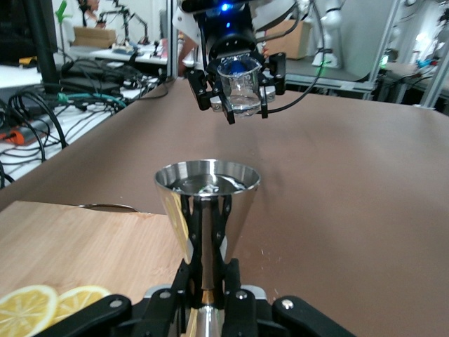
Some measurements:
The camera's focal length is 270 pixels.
Where would the cup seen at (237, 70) be in the camera's coordinate system (x right, y down, z forward)? Give x, y, z in inches.
Answer: (0.5, -4.8, 12.9)
What is the position of the jigger expressed in the camera frame? Axes: x right, y down, z forward. Answer in inches.
Answer: (-0.3, 0.4, 4.1)
